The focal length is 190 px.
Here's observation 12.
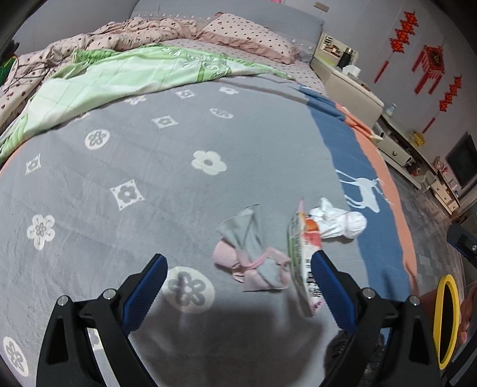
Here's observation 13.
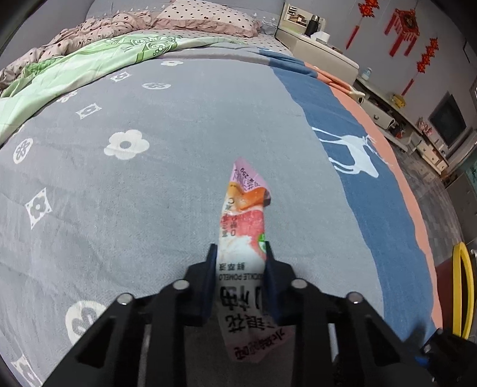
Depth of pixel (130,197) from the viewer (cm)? 12.9 cm
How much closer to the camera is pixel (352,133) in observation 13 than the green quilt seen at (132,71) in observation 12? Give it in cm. 12.5 cm
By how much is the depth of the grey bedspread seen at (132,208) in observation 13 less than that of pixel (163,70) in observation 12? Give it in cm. 28.0 cm
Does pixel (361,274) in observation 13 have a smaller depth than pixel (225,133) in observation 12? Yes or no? Yes
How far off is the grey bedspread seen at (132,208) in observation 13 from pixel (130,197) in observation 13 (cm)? 1.1 cm
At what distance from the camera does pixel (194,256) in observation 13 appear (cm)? 11.5 cm
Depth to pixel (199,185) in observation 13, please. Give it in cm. 14.9 cm
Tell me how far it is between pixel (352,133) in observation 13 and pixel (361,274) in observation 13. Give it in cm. 22.1 cm
